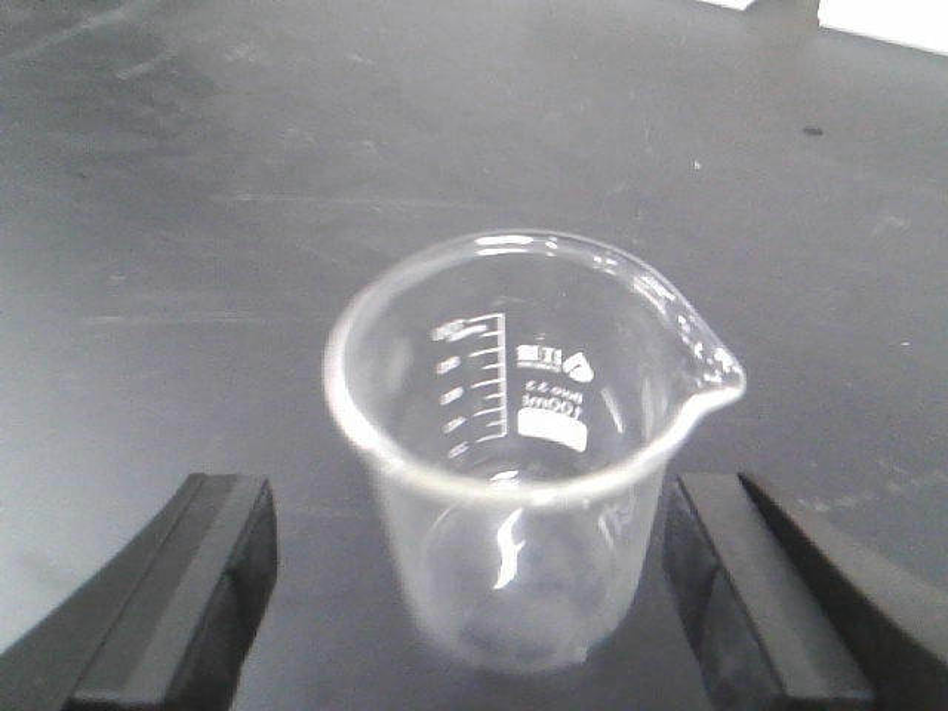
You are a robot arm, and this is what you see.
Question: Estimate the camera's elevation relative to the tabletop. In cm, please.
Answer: Approximately 16.7 centimetres

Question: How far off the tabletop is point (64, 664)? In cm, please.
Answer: Approximately 9.7 centimetres

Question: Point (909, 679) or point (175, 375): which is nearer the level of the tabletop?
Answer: Point (175, 375)

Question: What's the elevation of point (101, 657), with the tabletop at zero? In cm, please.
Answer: Approximately 9.5 centimetres

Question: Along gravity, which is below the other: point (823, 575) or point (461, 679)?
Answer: Point (461, 679)

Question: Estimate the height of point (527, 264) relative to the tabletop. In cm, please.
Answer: Approximately 6.3 centimetres

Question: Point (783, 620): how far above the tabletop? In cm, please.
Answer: Approximately 8.6 centimetres

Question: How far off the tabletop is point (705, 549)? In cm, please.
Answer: Approximately 7.9 centimetres

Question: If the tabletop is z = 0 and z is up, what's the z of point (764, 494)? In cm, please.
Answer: Approximately 7.9 centimetres

